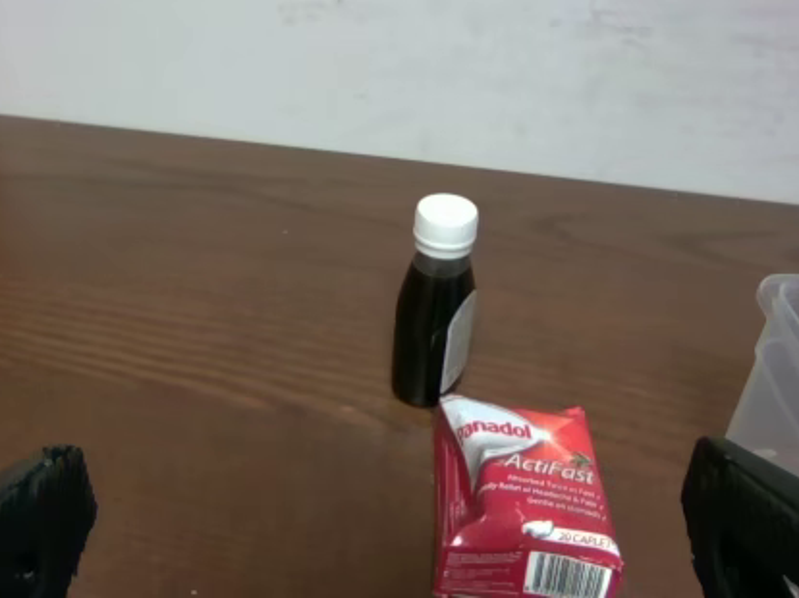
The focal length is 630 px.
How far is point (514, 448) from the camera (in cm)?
26.8
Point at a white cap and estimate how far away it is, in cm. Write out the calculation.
Pixel: (448, 215)
Endpoints: (445, 193), (445, 257)
Size in pixels = 257 - 193 = 64 px
Physical size: about 3.1 cm
Depth = focal length * physical size / size in pixels = 630 * 3.1 / 64 = 30.5 cm
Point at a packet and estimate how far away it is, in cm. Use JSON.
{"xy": [525, 527], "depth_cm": 23.8}
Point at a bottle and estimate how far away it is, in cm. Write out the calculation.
Pixel: (435, 311)
Endpoints: (400, 295), (472, 306)
Size in pixels = sqrt((472 - 400)^2 + (306 - 295)^2) = 73 px
Physical size: about 3.7 cm
Depth = focal length * physical size / size in pixels = 630 * 3.7 / 73 = 31.9 cm
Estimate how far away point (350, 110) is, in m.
0.614
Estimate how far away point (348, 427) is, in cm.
32.6
